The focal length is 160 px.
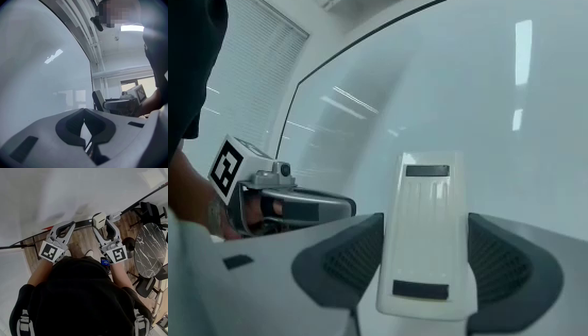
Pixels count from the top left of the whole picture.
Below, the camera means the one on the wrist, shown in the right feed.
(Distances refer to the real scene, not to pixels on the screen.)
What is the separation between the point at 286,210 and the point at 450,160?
0.552 feet

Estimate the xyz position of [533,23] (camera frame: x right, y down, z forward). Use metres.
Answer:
(0.256, -0.245, 0.120)

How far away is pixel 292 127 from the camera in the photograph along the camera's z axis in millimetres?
704

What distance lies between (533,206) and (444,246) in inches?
5.92

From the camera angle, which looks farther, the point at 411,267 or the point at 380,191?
the point at 380,191

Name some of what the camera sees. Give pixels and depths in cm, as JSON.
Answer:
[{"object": "eraser", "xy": [423, 236], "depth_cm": 9.4}, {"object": "whiteboard", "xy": [537, 108], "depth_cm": 13.4}]

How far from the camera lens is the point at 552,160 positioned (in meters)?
0.123

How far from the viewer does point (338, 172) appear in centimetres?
39.1

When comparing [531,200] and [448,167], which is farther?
[531,200]

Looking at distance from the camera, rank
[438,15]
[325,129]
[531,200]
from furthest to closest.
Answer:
[325,129], [438,15], [531,200]

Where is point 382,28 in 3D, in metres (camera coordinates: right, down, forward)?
(-0.012, -0.437, 0.399)

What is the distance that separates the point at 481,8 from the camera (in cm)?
18.8

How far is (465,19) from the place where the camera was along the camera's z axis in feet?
0.696

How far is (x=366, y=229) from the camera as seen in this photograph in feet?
0.287

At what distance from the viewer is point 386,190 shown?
29.0 centimetres

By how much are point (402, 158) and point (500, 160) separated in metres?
0.154

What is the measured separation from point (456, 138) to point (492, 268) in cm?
18.9

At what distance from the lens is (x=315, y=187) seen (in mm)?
458
